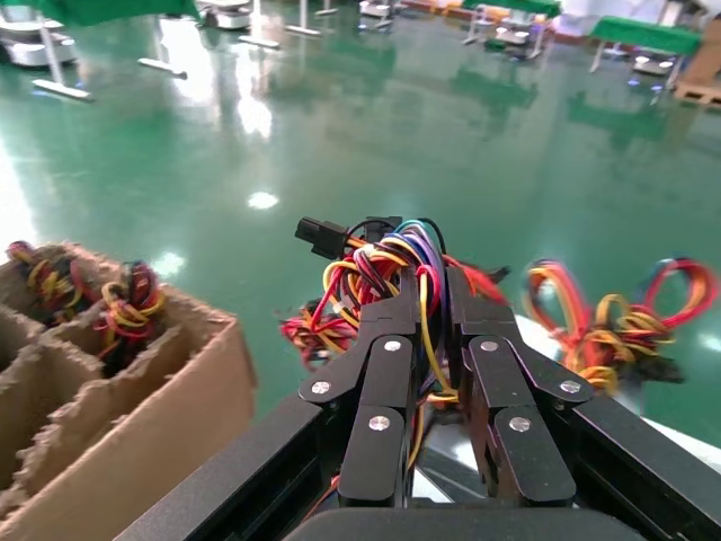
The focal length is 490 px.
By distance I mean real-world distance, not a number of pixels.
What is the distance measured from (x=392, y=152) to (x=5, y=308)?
2.84 meters

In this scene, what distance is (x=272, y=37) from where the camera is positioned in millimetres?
5178

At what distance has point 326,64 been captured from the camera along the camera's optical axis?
15.006 feet

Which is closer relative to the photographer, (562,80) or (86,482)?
(86,482)

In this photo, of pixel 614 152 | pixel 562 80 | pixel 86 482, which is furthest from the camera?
pixel 562 80

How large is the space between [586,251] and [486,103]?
2.17m

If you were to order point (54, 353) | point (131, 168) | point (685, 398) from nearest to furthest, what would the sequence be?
point (54, 353), point (685, 398), point (131, 168)

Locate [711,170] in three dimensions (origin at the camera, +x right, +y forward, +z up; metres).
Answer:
(2.613, 3.441, 0.745)

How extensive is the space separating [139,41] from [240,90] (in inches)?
58.90

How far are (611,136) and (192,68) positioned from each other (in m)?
3.43

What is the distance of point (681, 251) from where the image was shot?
2.55 metres

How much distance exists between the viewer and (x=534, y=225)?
2637 mm

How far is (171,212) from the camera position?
2.37 metres

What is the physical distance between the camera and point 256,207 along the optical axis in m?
2.48

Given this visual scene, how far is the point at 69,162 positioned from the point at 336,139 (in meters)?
1.50

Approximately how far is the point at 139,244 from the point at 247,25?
162.90 inches

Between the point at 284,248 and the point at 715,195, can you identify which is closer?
the point at 284,248

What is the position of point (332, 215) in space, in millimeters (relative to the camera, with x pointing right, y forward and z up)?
(-132, 2485, 272)

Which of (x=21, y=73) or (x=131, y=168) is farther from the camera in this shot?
(x=21, y=73)

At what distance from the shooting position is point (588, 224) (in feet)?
8.86

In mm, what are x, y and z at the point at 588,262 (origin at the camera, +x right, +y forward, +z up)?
(1163, 2415, 43)

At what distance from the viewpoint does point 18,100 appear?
3264 millimetres

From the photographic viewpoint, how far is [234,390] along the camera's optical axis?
513 millimetres
